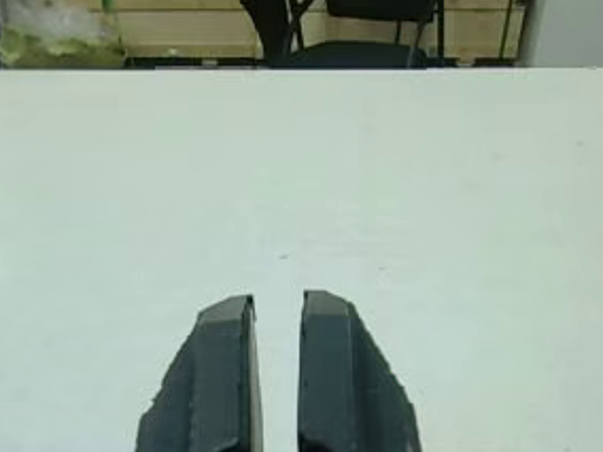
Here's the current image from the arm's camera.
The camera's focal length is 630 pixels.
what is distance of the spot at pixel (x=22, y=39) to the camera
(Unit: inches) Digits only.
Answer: 106.6
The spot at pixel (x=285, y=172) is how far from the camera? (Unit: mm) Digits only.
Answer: 423
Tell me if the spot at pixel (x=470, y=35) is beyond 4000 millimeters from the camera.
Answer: no
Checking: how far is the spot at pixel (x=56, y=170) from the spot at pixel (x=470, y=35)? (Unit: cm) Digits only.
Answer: 282.9
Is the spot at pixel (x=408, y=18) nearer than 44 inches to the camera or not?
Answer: no
